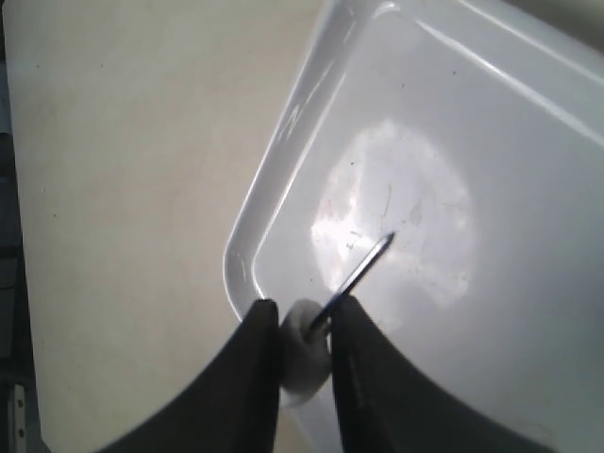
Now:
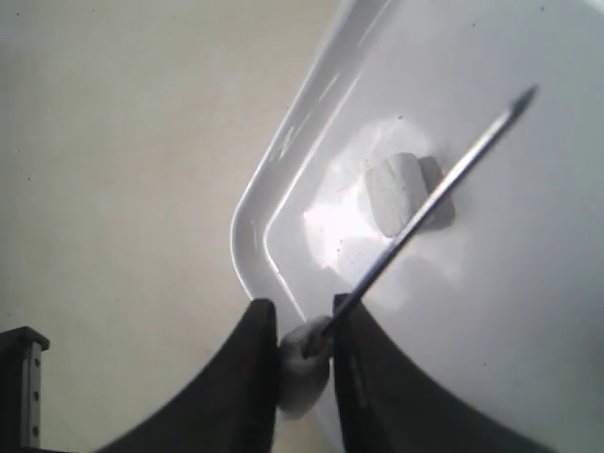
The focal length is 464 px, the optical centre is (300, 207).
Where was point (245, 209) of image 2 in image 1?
[234, 243]
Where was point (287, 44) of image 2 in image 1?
[260, 96]
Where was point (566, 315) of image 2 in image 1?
[488, 333]
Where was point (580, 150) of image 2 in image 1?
[487, 190]
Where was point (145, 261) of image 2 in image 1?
[156, 291]
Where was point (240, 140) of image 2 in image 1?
[227, 180]
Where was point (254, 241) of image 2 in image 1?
[243, 271]
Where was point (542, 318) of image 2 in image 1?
[470, 336]
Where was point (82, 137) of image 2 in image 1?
[98, 177]
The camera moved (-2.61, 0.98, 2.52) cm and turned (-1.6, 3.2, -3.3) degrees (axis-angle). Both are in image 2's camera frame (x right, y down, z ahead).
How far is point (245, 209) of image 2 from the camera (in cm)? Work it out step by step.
Same point in image 1: (234, 243)
Lens distortion: small
With the camera's turn undone = (234, 243) rotated by (1.6, -3.2, 3.3) degrees = (206, 226)
Shift in x = 206 - 245 = -39 px
Pixels from centre = 206 - 300 = -94 px
Depth = (focal length · move right - pixels from centre · move ahead) / shift = (464 · (-2.61) - (-94) · 2.52) / (-39) = (-1211.04 - (-236.88)) / (-39) = -974.16 / (-39) = 25.0 cm
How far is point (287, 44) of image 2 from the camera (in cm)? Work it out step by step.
Same point in image 1: (260, 96)
Lens distortion: small
With the camera's turn undone = (260, 96) rotated by (1.6, -3.2, 3.3) degrees = (240, 79)
Shift in x = 240 - 287 = -47 px
Pixels from centre = 240 - 300 = -60 px
Depth = (focal length · move right - pixels from centre · move ahead) / shift = (464 · (-2.61) - (-60) · 2.52) / (-47) = (-1211.04 - (-151.2)) / (-47) = -1059.84 / (-47) = 22.5 cm
